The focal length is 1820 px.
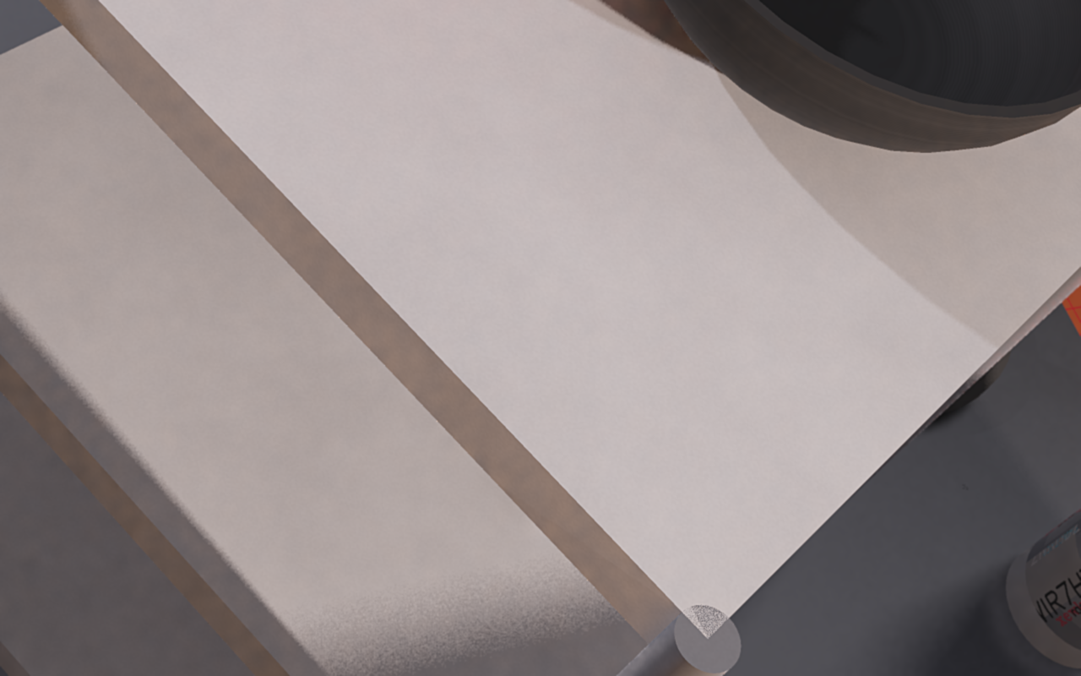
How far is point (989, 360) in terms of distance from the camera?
2.067 feet

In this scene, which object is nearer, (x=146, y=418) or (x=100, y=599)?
(x=146, y=418)

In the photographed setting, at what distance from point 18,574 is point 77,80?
0.173m

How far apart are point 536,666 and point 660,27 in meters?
0.177

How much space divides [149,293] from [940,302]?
22.3 centimetres

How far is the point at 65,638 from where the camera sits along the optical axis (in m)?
0.600

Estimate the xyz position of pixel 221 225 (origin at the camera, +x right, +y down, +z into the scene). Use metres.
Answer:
(-0.093, -0.033, 0.529)

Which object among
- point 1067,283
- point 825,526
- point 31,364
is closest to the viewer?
point 31,364

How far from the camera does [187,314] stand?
509 millimetres

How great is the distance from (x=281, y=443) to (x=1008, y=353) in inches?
17.15

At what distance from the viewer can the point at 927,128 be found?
0.379 meters

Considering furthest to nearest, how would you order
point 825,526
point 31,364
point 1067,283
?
1. point 825,526
2. point 1067,283
3. point 31,364

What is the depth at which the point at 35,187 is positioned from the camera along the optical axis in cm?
51.3

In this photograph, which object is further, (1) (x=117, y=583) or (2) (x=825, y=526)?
(2) (x=825, y=526)

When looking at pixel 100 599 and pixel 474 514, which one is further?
pixel 100 599

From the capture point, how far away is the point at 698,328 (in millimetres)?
378

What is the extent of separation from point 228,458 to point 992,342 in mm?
205

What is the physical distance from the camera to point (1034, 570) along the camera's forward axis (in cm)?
75.6

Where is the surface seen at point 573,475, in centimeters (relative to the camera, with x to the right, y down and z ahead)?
(0.6, 2.6, 34.8)

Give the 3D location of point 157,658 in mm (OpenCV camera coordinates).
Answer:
(-128, 107, 608)

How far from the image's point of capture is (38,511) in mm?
620

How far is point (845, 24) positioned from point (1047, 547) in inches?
14.87

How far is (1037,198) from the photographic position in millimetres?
438
